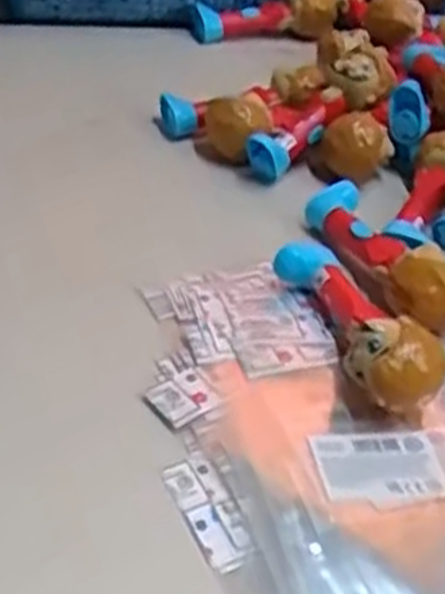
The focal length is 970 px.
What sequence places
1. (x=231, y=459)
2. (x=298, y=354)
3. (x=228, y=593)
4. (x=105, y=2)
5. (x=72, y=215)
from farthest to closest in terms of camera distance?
(x=105, y=2) > (x=72, y=215) > (x=298, y=354) > (x=231, y=459) > (x=228, y=593)

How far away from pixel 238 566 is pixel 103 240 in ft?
1.02

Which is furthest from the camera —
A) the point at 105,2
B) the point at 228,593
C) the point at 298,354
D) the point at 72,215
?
the point at 105,2

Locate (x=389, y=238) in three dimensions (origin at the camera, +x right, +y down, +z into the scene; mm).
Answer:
(98, -35, 568)

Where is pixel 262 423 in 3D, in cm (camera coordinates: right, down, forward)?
(1.9, 5.9, 47.2)

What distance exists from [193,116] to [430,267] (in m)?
0.23

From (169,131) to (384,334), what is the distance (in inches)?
10.92

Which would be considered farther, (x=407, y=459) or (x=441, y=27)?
(x=441, y=27)

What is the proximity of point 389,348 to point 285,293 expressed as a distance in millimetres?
105

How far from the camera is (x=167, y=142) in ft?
2.26

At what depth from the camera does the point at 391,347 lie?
1.519ft

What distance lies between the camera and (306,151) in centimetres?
66.7

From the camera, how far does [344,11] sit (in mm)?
851

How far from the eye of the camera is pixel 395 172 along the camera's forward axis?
0.67 m

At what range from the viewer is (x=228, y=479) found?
0.45 meters

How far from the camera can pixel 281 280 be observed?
1.838ft

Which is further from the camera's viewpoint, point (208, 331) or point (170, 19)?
point (170, 19)

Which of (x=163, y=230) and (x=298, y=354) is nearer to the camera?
(x=298, y=354)

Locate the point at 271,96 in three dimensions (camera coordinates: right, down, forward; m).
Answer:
(0.036, -0.144, 0.687)

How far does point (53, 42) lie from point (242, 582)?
526mm

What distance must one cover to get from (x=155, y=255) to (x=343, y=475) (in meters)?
0.26

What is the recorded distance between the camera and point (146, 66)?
794 mm

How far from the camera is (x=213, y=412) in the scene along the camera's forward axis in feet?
1.57
